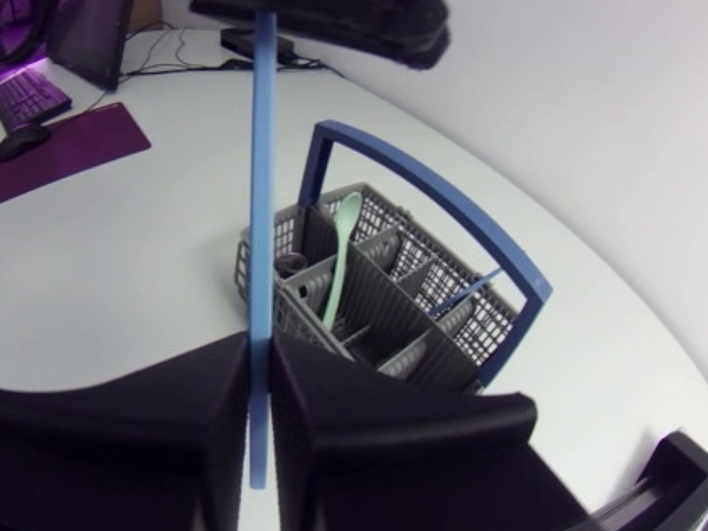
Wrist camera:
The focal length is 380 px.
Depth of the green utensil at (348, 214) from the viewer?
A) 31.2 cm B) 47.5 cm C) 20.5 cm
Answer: A
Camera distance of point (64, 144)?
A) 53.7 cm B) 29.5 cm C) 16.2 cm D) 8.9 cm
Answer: A
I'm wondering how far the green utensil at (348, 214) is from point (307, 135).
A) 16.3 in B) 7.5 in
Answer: A
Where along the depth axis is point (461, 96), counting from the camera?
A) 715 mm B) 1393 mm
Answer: A
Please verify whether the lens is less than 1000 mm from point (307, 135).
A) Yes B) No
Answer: A
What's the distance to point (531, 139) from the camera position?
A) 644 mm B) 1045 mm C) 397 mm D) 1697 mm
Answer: A
